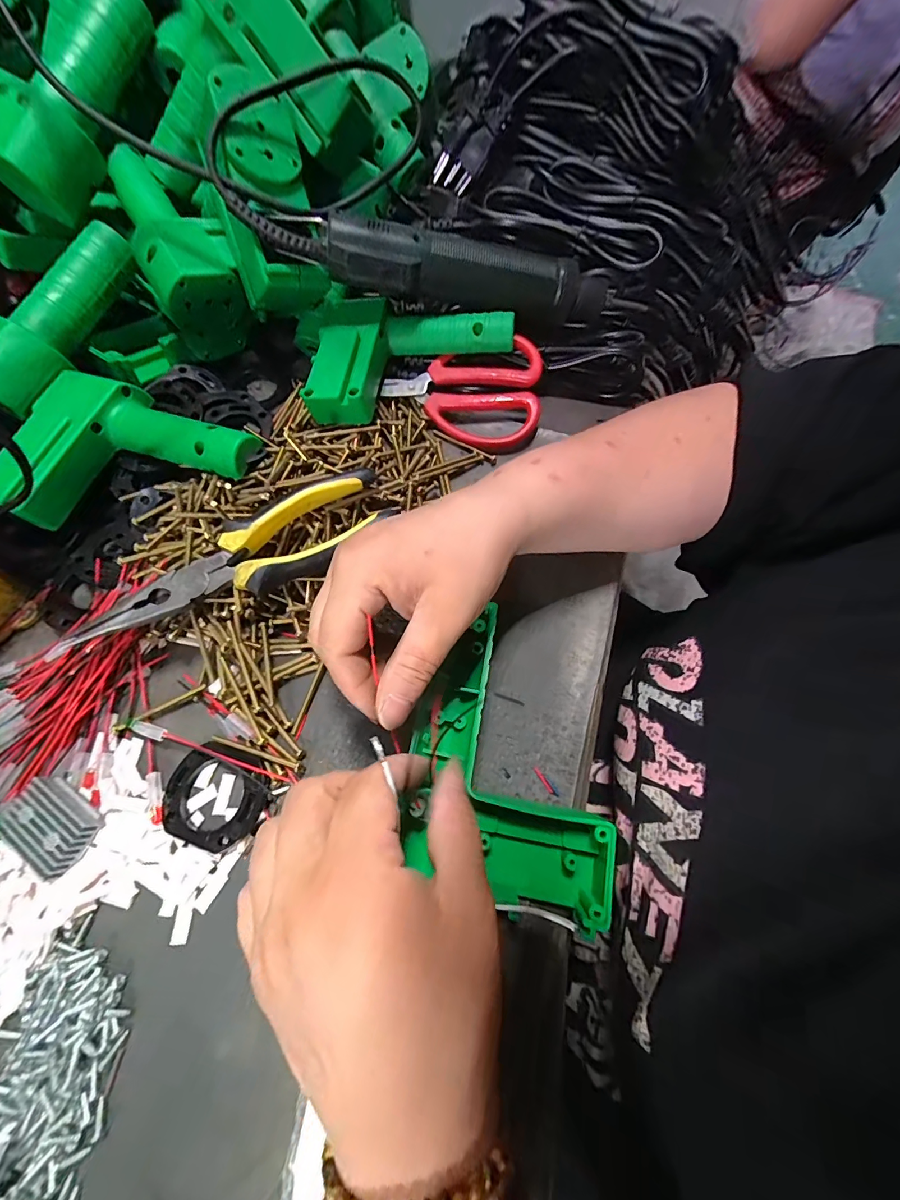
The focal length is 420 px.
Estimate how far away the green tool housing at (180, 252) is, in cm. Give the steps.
Opposite edges: (121, 145), (224, 357)
True size parallel to the image plane ≈ 18.6 cm
Size in pixels = sqrt((224 - 121)^2 + (357 - 145)^2) = 236 px
Distance = focal length * true size / size in pixels = 420 * 18.6 / 236 = 33.1 cm
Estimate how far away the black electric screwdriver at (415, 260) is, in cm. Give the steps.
Opposite edges: (233, 213), (605, 289)
True size parallel to the image plane ≈ 27.9 cm
Size in pixels = sqrt((605 - 233)^2 + (289 - 213)^2) = 380 px
Distance = focal length * true size / size in pixels = 420 * 27.9 / 380 = 30.8 cm
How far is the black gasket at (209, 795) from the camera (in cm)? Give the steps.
Opposite edges: (167, 782), (258, 827)
True size parallel to the image plane ≈ 5.5 cm
Size in pixels = sqrt((258 - 167)^2 + (827 - 782)^2) = 102 px
Distance = focal length * true size / size in pixels = 420 * 5.5 / 102 = 22.6 cm
